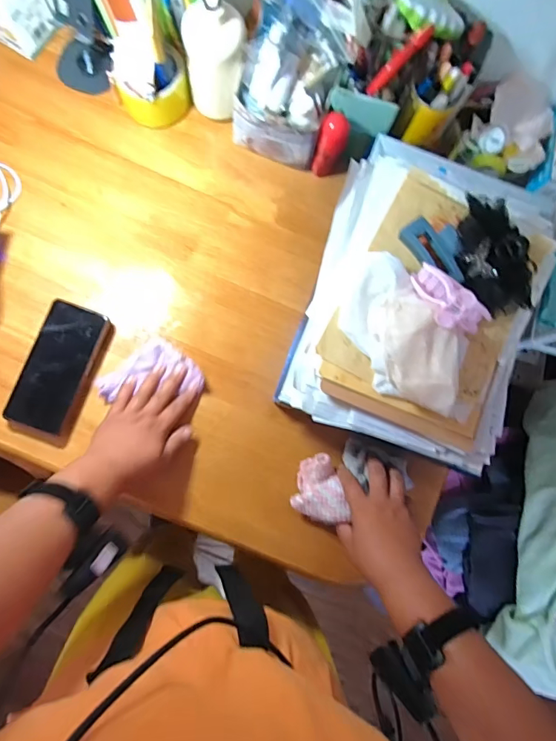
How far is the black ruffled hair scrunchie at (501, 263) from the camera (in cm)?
47.6
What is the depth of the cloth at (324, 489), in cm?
55.1
